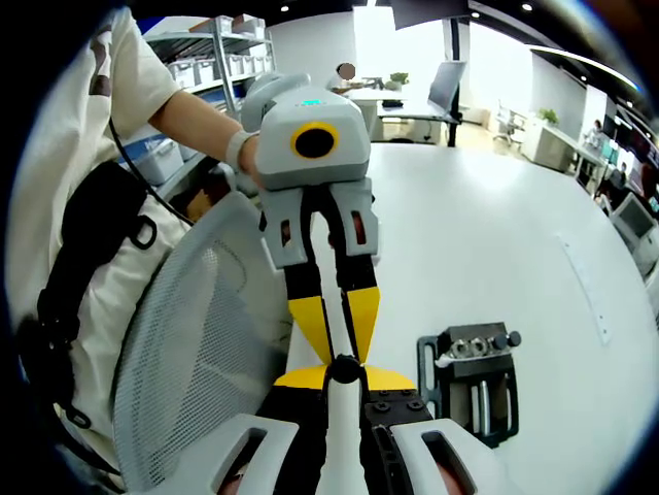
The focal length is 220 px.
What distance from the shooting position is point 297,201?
148mm

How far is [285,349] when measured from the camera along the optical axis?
0.976ft

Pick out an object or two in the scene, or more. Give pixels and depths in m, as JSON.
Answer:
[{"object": "dark ball", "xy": [344, 369], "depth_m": 0.120}]

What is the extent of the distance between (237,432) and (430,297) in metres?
0.292

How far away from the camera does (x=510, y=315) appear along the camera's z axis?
0.249 metres

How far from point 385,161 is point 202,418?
68.6 centimetres

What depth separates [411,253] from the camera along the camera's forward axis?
34.5cm

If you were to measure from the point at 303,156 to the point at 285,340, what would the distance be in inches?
10.39

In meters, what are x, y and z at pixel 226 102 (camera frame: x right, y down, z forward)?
(-1.026, -1.429, 1.373)

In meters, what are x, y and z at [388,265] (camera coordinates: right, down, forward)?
(0.075, 0.006, 0.333)

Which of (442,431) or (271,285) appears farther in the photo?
(271,285)

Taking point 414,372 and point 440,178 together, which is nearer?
point 414,372

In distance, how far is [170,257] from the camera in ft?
0.628

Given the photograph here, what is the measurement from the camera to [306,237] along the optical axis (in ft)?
0.485

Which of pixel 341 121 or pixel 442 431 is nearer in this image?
pixel 442 431

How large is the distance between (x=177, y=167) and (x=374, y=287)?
1.521 m

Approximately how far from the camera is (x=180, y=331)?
0.188 m

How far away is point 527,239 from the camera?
337mm
